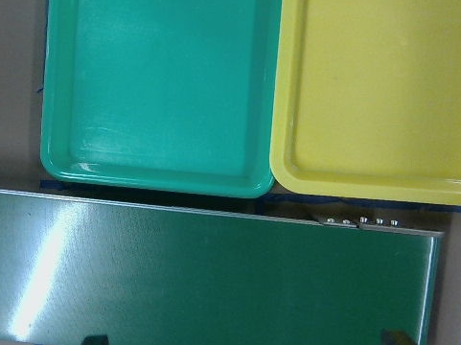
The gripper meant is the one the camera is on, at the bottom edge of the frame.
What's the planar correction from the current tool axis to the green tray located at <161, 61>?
left by 65mm; up by 152mm
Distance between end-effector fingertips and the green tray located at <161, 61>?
380mm
